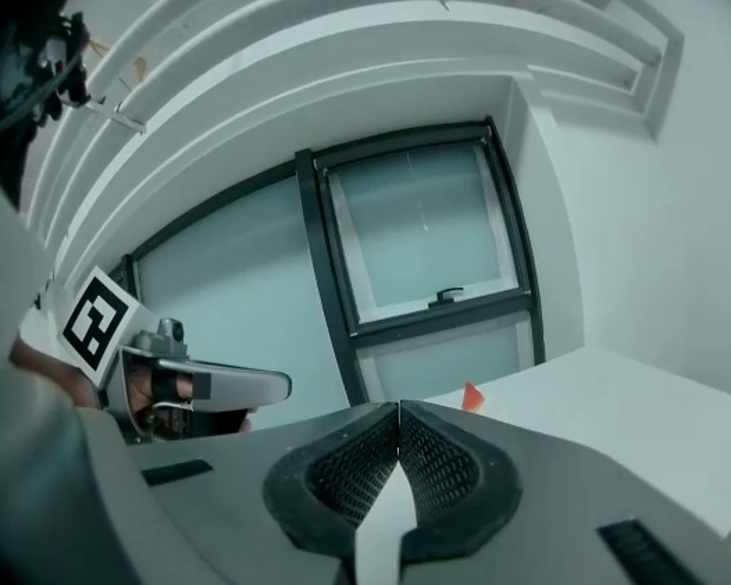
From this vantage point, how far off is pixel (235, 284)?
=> From the viewpoint of this photo, pixel (235, 284) is 1.054 m away.
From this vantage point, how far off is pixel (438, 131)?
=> From the viewpoint of this photo, pixel (438, 131) is 0.793 m away.
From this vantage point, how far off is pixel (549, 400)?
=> From the viewpoint of this photo, pixel (549, 400) is 0.339 m away.
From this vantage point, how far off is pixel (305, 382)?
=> From the viewpoint of this photo, pixel (305, 382) is 1.013 m away.
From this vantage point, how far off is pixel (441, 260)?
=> From the viewpoint of this photo, pixel (441, 260) is 0.904 m away.
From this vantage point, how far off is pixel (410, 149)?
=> From the viewpoint of this photo, pixel (410, 149) is 0.855 m away.
